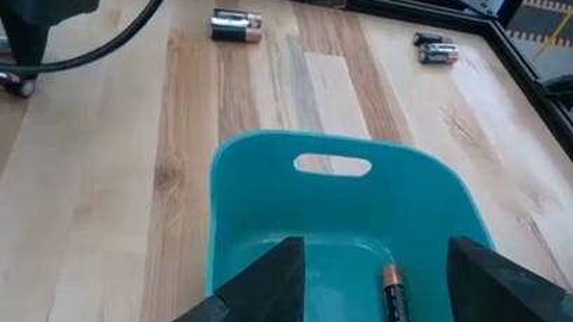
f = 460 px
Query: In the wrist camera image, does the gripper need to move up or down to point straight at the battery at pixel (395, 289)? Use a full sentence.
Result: Aiming the end effector at the battery at pixel (395, 289) requires, in the camera image, a move down.
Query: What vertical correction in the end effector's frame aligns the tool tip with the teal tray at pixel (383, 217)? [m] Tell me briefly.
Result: You'd move 0.073 m down.
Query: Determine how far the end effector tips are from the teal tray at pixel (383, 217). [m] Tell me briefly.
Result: The teal tray sits 0.194 m from the gripper's fingertips.
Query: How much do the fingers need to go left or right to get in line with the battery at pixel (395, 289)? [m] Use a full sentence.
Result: Centering the tool tip on the battery at pixel (395, 289) calls for a sideways translation of 0.030 m to the right.
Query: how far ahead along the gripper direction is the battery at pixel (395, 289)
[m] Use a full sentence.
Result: Along where the gripper points, the separation between its tips and the battery at pixel (395, 289) is 0.145 m.
